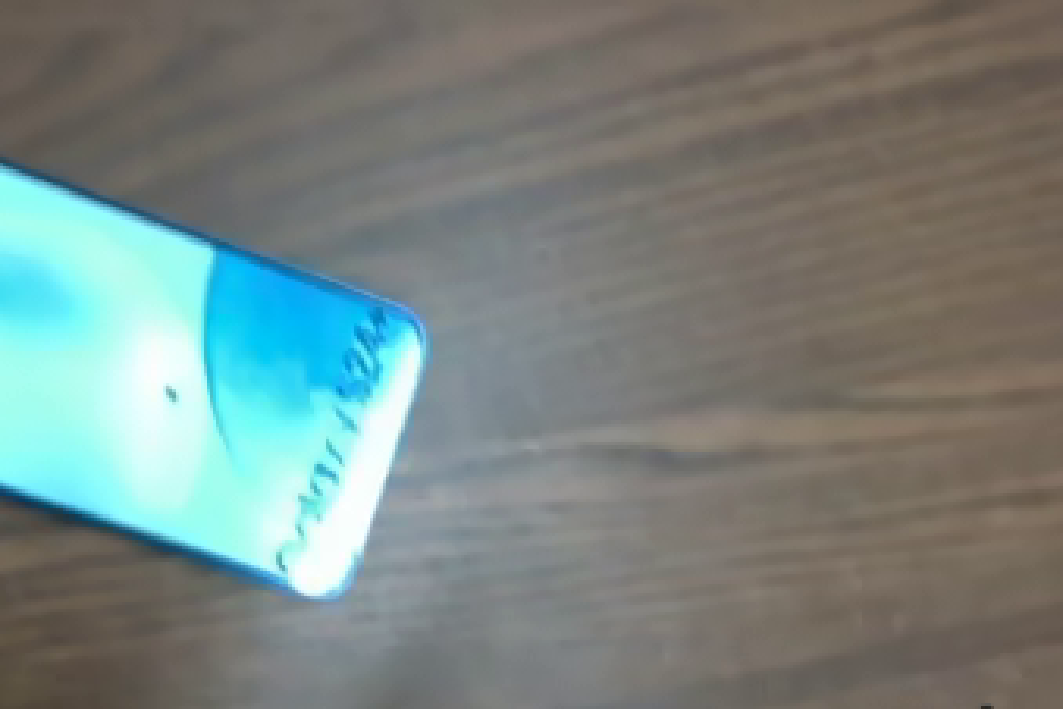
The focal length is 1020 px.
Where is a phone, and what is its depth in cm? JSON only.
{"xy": [54, 396], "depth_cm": 23.9}
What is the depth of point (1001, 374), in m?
0.31
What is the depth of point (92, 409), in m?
0.24
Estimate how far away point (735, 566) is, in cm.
28.0
